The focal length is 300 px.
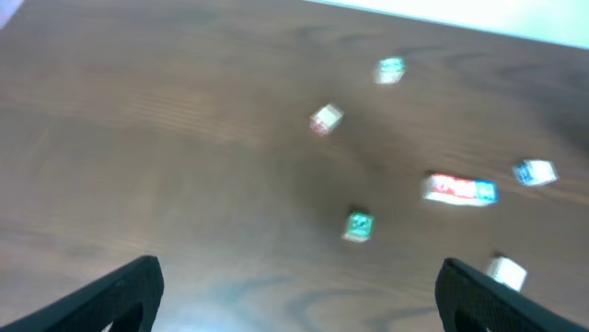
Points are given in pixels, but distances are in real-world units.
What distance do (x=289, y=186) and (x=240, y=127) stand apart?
126mm

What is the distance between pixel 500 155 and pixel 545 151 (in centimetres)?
8.2

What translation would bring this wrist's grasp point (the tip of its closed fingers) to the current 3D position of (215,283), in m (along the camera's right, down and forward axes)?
(-0.105, 0.120, 0.295)

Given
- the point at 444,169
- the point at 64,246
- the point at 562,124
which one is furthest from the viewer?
the point at 562,124

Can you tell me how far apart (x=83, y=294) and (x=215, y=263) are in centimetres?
35.3

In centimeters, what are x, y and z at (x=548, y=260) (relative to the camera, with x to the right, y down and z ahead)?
(36.4, 13.6, 42.8)

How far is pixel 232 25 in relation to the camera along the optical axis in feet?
1.845

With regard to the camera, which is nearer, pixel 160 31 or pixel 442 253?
pixel 442 253

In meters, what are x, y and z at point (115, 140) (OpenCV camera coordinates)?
(-0.280, -0.039, 0.459)

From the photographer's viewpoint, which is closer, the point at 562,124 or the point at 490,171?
the point at 490,171

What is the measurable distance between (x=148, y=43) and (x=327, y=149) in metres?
0.375

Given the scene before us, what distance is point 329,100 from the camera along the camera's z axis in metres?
0.510

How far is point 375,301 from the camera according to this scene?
394 mm

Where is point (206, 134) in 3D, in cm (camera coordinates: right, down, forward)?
(-14.2, -5.0, 47.2)

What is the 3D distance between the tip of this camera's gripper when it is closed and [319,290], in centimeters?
32.8

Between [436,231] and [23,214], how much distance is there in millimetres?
583

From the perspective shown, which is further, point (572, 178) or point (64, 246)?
point (572, 178)

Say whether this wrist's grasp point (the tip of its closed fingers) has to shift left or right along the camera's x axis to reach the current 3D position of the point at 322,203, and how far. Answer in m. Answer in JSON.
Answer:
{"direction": "right", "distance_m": 0.039}

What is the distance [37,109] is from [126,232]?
26.3 cm

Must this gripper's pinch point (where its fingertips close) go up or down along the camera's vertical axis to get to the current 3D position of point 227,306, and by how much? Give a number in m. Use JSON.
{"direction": "down", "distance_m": 0.146}

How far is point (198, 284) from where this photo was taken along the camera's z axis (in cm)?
38.9

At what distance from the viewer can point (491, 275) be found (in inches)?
15.84

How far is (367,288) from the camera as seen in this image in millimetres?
400

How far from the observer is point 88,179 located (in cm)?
43.3

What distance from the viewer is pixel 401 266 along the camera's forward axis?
0.413 meters

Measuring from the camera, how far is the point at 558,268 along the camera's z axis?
424 mm

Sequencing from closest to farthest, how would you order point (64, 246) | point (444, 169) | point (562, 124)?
point (64, 246), point (444, 169), point (562, 124)
